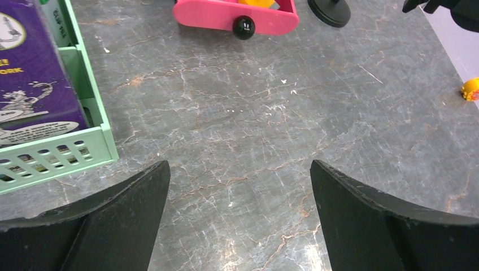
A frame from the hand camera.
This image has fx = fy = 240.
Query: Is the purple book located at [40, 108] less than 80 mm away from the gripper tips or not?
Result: nope
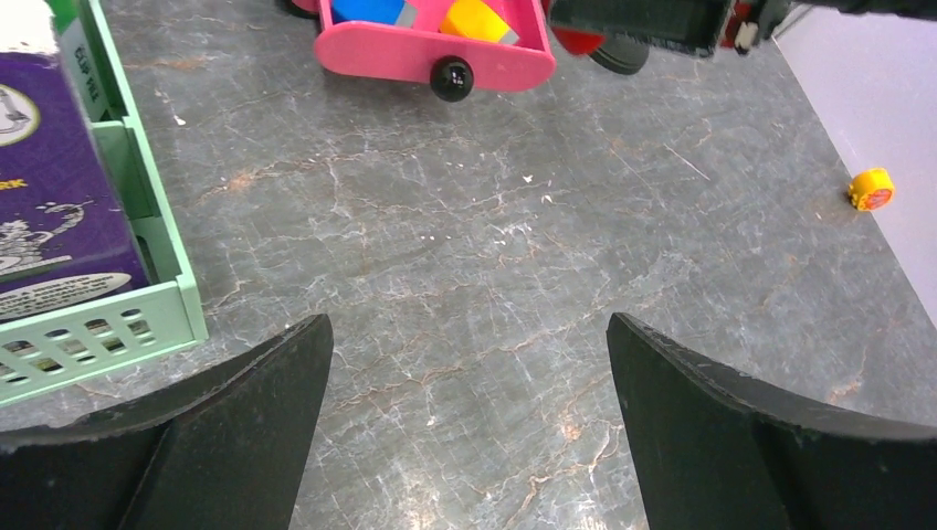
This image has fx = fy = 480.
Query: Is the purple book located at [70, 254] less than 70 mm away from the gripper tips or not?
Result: nope
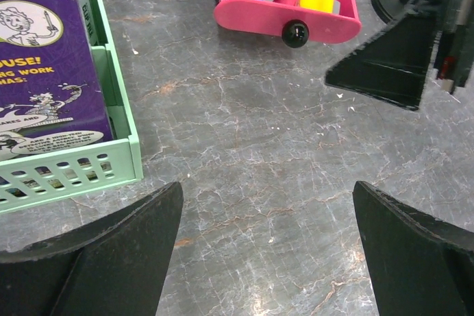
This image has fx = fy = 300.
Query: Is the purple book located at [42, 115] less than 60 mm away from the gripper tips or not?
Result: nope
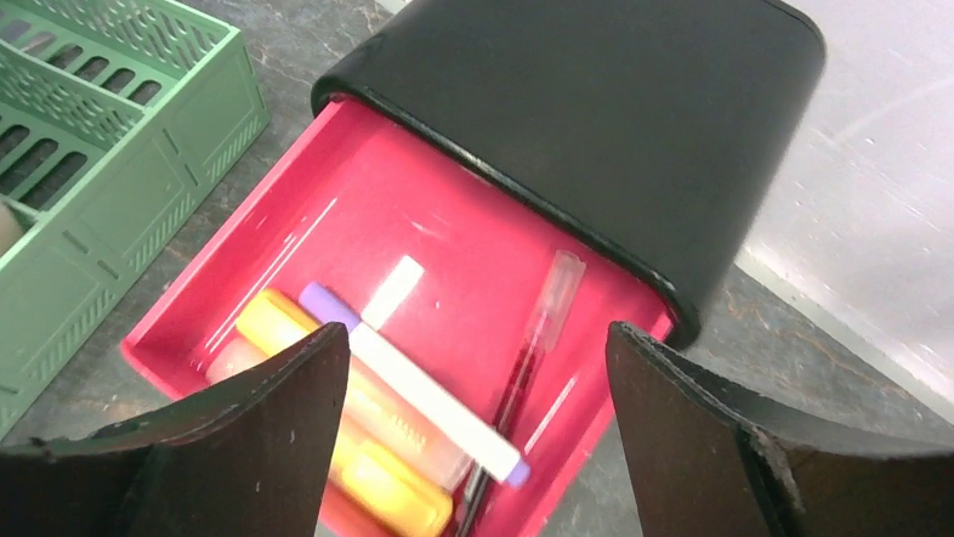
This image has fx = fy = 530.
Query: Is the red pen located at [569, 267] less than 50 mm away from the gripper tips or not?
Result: nope
